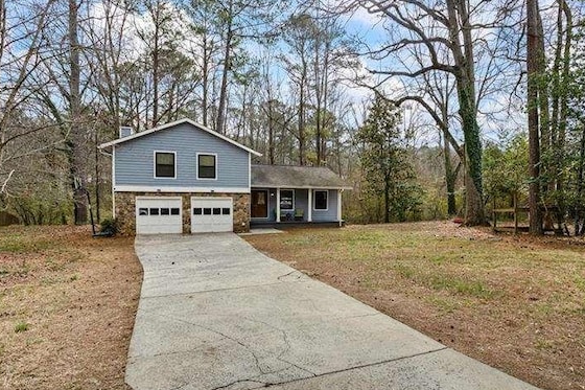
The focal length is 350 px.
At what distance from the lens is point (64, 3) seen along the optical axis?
25.2 ft

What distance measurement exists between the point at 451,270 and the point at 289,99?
1956cm

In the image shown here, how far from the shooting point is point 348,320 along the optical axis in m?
4.51

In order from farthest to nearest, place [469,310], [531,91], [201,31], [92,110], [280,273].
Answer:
[201,31]
[92,110]
[531,91]
[280,273]
[469,310]

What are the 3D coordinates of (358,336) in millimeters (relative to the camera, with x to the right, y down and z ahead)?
(757, 1601, 3982)

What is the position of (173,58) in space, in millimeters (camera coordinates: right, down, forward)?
(-6356, -7360, 19236)

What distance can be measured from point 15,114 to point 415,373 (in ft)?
32.2

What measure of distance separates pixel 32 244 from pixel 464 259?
13.1 metres

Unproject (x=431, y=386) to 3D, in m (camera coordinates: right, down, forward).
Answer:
(1.17, 1.60, 2.91)

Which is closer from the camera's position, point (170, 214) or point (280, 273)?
point (280, 273)

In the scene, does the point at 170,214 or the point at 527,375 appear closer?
the point at 527,375

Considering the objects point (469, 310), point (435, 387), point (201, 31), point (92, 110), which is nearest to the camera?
point (435, 387)

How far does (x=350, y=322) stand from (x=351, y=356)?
0.97 m

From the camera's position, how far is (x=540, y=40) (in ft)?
38.6

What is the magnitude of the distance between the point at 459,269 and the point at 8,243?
13.9m

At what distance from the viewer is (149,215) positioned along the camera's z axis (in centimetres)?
1446

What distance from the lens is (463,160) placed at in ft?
54.7

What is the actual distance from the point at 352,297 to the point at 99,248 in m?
9.13

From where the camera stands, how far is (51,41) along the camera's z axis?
7.41 metres

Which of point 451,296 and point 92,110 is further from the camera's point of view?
point 92,110

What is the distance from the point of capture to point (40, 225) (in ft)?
63.1

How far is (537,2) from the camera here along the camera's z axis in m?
11.1

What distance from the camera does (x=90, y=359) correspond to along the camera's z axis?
361cm
